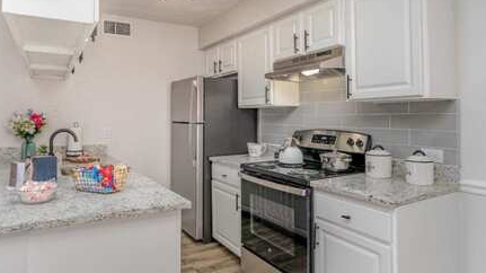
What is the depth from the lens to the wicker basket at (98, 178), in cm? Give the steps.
Edge pixels: (73, 177), (128, 177)
Real span across the line of sight ≈ 25.6 cm
Apparent span = 128 − 73 = 55 px
Focal length ≈ 340 px
Depth = focal length × real span ÷ apparent span = 340 × 25.6 ÷ 55 = 158.3 cm
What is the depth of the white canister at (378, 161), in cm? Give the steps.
Edge pixels: (378, 144), (378, 178)
Real span across the line of sight ≈ 21.8 cm
Apparent span = 178 − 144 = 34 px
Depth = focal length × real span ÷ apparent span = 340 × 21.8 ÷ 34 = 218.0 cm
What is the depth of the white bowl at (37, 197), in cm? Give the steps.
Edge pixels: (19, 196), (55, 194)
Real span across the line of sight ≈ 14.9 cm
Apparent span = √((55 − 19)² + (196 − 194)²) = 36 px
Depth = focal length × real span ÷ apparent span = 340 × 14.9 ÷ 36 = 140.7 cm
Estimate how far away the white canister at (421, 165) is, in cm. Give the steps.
Edge pixels: (419, 149), (419, 185)
Real span across the line of sight ≈ 21.1 cm
Apparent span = 185 − 149 = 36 px
Depth = focal length × real span ÷ apparent span = 340 × 21.1 ÷ 36 = 199.3 cm
